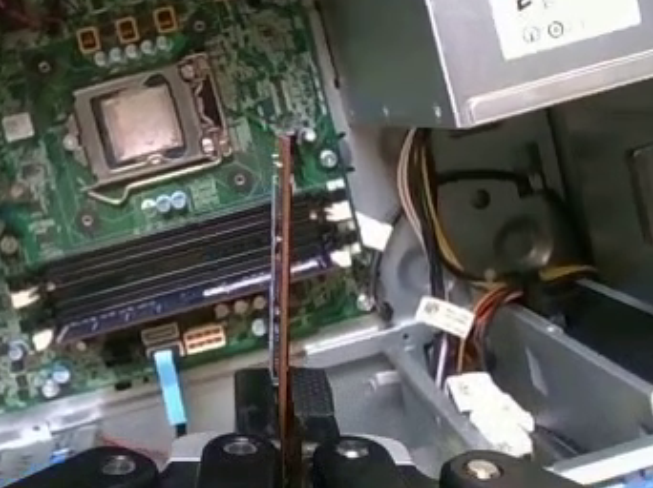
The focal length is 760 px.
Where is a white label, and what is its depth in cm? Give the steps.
Pixel: (436, 311)
Endpoints: (419, 305), (470, 326)
Span in the image = √((470 - 419)² + (326 - 305)²) = 55 px
Actual span ≈ 2.4 cm
Distance = focal length · actual span / span in the image = 760 · 2.4 / 55 = 33.2 cm
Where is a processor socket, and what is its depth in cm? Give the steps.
Pixel: (151, 124)
Endpoints: (82, 151), (219, 110)
Span in the image = √((219 - 82)² + (151 - 110)²) = 143 px
Actual span ≈ 6.7 cm
Distance = focal length · actual span / span in the image = 760 · 6.7 / 143 = 35.6 cm
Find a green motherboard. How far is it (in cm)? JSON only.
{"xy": [105, 48], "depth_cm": 35.5}
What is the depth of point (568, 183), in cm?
37.4
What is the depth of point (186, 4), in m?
0.356
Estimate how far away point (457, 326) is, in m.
0.342
